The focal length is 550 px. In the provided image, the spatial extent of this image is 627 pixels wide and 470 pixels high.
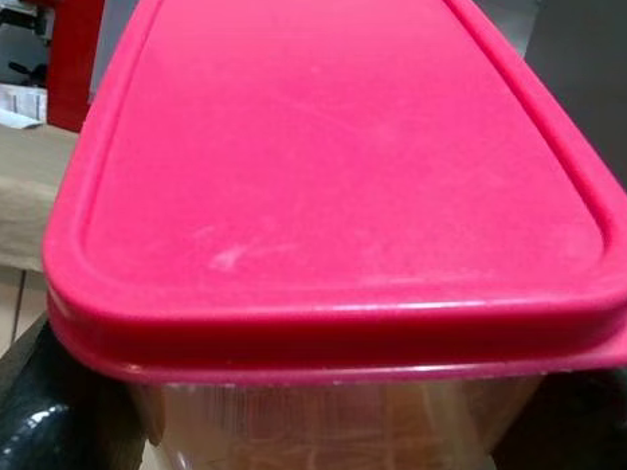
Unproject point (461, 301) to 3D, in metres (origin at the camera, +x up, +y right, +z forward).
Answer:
(-0.006, 0.014, 0.052)

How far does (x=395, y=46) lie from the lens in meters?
0.079

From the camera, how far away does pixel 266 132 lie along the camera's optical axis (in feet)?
0.211

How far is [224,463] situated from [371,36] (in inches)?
2.54

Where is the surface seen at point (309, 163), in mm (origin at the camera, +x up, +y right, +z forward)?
(8, -1, 61)

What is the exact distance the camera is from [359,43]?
0.260ft

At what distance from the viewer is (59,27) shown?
704mm

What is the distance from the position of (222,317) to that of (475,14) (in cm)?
6.5

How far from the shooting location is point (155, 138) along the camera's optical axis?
0.203 feet

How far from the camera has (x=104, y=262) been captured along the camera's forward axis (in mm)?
52

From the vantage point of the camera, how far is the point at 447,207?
2.31 inches

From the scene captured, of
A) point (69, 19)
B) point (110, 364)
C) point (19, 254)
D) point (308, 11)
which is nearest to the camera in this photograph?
point (110, 364)

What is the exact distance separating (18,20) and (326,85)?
844 millimetres

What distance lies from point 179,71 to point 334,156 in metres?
0.026

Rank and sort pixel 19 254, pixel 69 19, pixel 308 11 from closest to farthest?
1. pixel 308 11
2. pixel 19 254
3. pixel 69 19

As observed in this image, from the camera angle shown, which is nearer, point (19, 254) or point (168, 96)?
point (168, 96)

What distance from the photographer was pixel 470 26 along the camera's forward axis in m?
0.083

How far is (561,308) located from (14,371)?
0.057 metres

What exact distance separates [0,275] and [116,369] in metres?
0.470

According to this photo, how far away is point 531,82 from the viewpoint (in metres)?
0.071

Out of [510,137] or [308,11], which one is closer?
[510,137]

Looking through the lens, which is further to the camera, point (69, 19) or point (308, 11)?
point (69, 19)

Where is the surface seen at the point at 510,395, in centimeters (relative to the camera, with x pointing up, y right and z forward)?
(-1.8, 2.3, 6.6)
